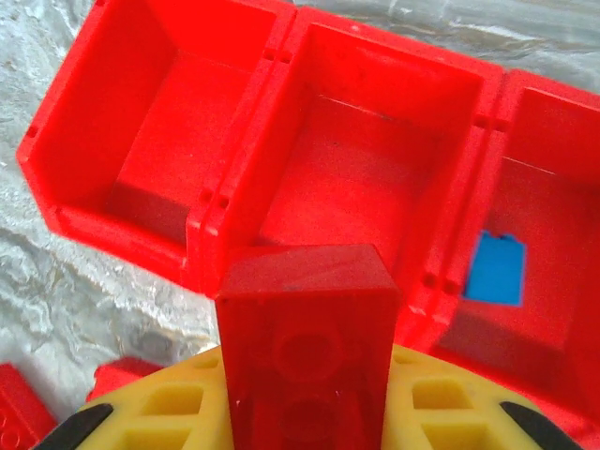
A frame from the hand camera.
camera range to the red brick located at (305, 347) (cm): 6.0
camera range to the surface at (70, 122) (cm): 22.5
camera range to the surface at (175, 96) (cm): 29.0
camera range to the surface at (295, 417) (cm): 6.5
